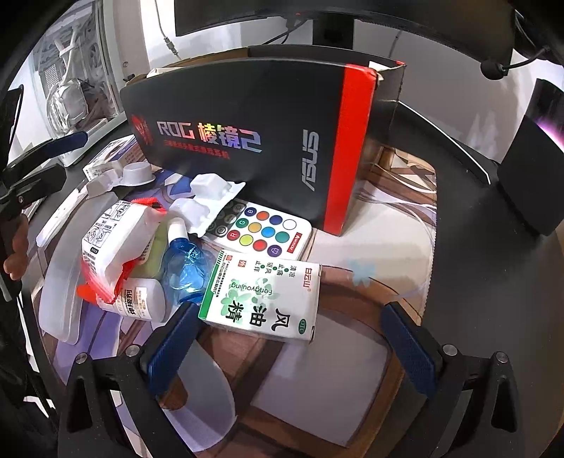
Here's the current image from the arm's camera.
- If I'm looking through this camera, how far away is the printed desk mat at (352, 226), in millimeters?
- 153 millimeters.
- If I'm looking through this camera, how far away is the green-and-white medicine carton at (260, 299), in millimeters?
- 102 millimeters.
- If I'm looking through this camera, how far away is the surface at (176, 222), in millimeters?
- 126 millimeters.
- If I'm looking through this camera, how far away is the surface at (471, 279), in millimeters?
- 128 millimeters.
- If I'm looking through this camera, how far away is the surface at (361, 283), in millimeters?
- 128 millimeters.
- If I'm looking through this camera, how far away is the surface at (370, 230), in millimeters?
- 150 millimeters.
